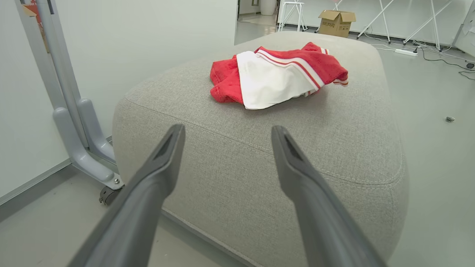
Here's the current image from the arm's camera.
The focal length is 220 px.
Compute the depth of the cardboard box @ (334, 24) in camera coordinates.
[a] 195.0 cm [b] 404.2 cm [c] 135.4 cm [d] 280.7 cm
d
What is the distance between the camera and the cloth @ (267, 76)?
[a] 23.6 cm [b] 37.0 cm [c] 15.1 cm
b
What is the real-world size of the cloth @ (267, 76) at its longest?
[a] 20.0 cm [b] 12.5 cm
a
